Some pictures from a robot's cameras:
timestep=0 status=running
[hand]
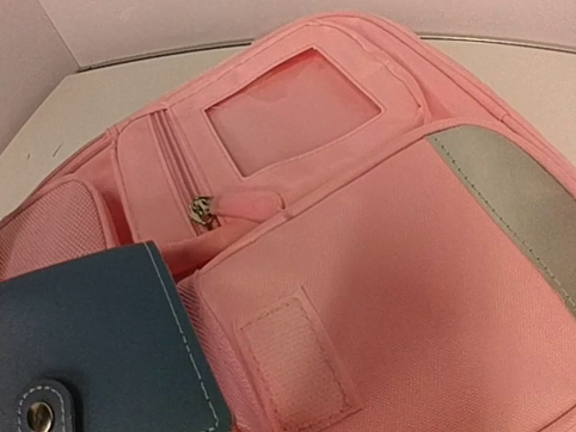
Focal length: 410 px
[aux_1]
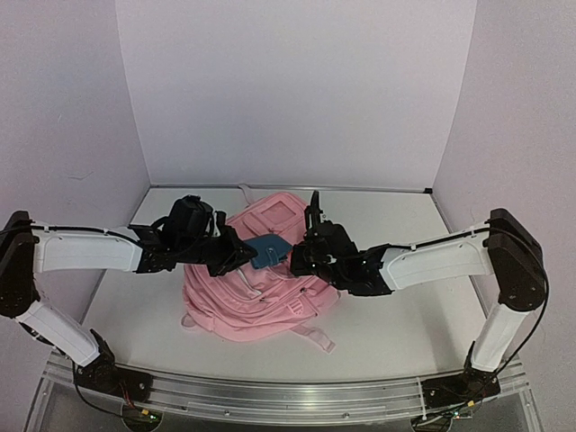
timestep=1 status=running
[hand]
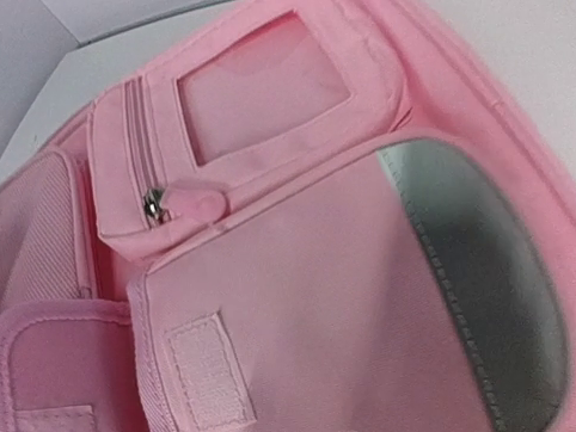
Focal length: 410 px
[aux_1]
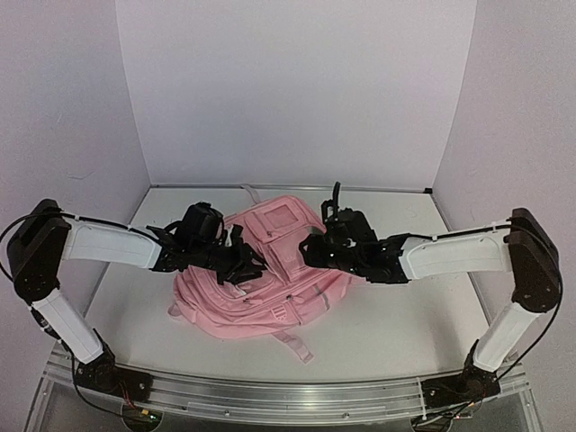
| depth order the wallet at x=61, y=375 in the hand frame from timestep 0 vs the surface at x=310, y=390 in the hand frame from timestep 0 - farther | The surface at x=310, y=390 in the hand frame from timestep 0 |
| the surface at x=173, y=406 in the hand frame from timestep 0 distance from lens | 9.6 cm |
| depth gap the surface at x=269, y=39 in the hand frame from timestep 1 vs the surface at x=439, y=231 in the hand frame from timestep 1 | 8.3 cm |
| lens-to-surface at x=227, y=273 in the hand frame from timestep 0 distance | 15.0 cm |
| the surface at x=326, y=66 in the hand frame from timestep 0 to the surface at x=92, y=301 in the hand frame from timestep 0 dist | 17.5 cm |
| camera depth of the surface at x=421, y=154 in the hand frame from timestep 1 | 13.5 cm |
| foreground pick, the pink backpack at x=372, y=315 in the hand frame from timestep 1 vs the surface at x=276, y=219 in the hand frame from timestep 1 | The pink backpack at x=372, y=315 in the hand frame from timestep 1 |
